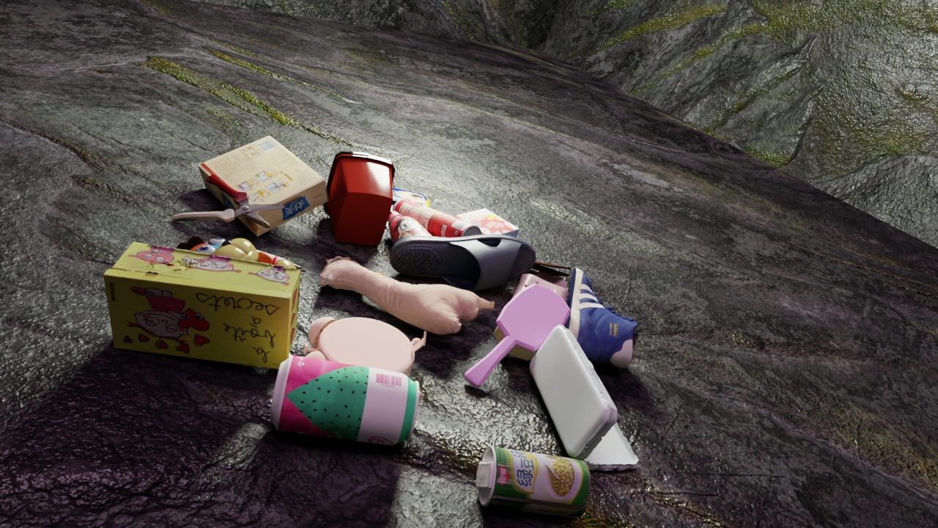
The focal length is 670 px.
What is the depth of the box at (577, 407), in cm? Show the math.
Opposite edges: (555, 326), (620, 470)
Actual size across the line of sight ≈ 22.0 cm
Size in the image = √((620 − 555)² + (470 − 326)²) = 158 px
Distance from the camera = focal length × actual size / size in the image = 670 × 22.0 / 158 = 93.3 cm
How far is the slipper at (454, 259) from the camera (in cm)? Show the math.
Opposite edges: (390, 262), (535, 262)
Actual size across the line of sight ≈ 25.5 cm
Size in the image = 535 − 390 = 145 px
Distance from the camera = focal length × actual size / size in the image = 670 × 25.5 / 145 = 117.8 cm
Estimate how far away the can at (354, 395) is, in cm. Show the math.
Opposite edges: (273, 391), (416, 415)
Actual size across the line of sight ≈ 17.4 cm
Size in the image = √((416 − 273)² + (415 − 391)²) = 145 px
Distance from the camera = focal length × actual size / size in the image = 670 × 17.4 / 145 = 80.4 cm
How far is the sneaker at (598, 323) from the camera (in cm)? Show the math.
Opposite edges: (573, 268), (627, 366)
Actual size across the line of sight ≈ 19.1 cm
Size in the image = √((627 − 573)² + (366 − 268)²) = 112 px
Distance from the camera = focal length × actual size / size in the image = 670 × 19.1 / 112 = 114.3 cm
